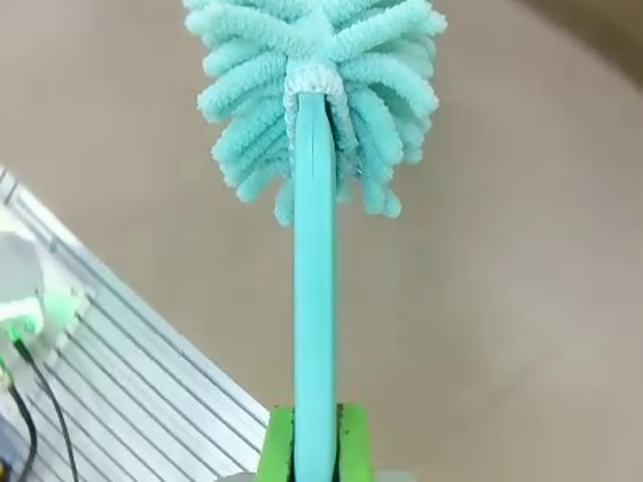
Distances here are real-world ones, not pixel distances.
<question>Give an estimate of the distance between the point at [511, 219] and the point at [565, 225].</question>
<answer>That's roughly 4.4 cm.</answer>
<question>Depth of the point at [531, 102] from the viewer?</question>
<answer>Estimated at 44.5 cm.</answer>
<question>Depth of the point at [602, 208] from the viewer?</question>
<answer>Roughly 43.1 cm.</answer>
